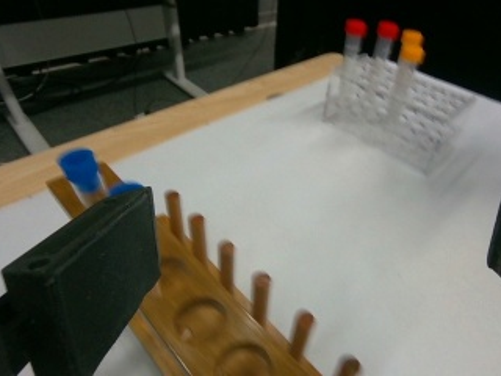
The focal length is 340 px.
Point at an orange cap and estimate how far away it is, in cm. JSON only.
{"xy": [412, 54], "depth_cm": 34.5}
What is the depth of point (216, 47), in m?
2.293
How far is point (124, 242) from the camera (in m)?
0.073
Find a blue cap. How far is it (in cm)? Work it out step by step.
Pixel: (77, 162)
Edges: (72, 150), (92, 191)
Apparent span = √((92 − 72)² + (191 − 150)²) = 46 px
Physical span ≈ 2.2 cm
Depth = focal length × physical span / apparent span = 340 × 2.2 / 46 = 16.3 cm
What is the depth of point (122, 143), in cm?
41.7
